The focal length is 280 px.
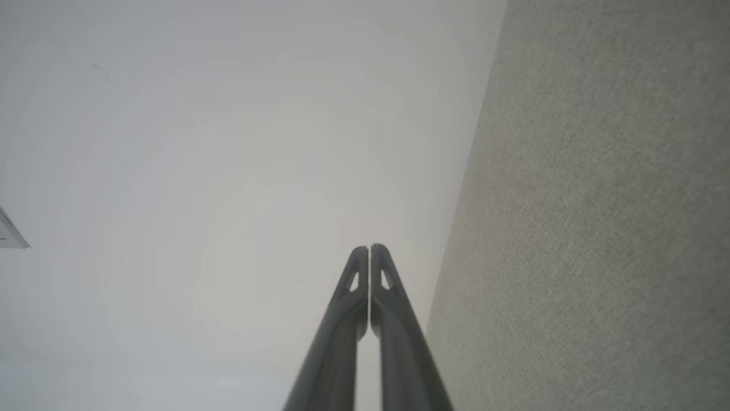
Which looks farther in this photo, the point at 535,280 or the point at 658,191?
the point at 535,280

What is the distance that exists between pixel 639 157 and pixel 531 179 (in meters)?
0.100

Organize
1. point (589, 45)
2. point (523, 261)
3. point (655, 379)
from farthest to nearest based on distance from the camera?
1. point (523, 261)
2. point (589, 45)
3. point (655, 379)

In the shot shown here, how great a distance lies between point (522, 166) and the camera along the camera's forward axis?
25.9 centimetres

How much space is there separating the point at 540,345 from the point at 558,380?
27 mm

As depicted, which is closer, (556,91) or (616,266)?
(616,266)

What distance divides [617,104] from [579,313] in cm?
13.2

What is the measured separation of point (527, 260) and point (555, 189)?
68mm

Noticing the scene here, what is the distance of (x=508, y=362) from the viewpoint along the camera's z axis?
26.6 centimetres

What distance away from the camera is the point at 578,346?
7.13 inches

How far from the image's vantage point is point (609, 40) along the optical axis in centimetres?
16.3

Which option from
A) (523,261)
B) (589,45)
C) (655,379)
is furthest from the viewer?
(523,261)

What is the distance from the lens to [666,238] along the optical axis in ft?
0.421

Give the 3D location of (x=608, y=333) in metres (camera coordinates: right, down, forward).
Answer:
(0.142, 0.076, 0.158)

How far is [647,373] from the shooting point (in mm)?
135

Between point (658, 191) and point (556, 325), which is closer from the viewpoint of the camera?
point (658, 191)

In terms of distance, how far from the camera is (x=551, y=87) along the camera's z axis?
8.74 inches

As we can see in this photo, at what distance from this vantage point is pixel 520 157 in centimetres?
26.3

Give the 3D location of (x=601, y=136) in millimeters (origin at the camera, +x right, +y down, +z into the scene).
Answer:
(145, -41, 168)

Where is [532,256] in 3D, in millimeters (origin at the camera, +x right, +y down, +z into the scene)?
(141, 44, 235)

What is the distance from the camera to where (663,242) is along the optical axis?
12.9 centimetres

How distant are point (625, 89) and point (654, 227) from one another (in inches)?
3.08

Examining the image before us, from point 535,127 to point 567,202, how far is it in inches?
3.13
